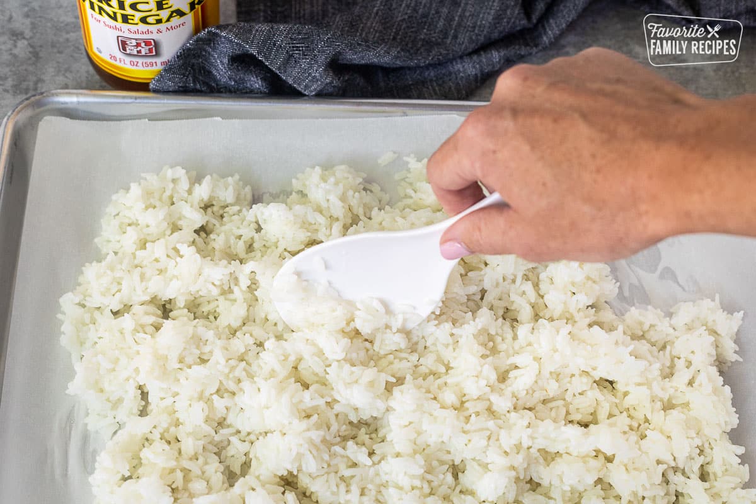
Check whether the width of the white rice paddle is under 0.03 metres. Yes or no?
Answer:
No
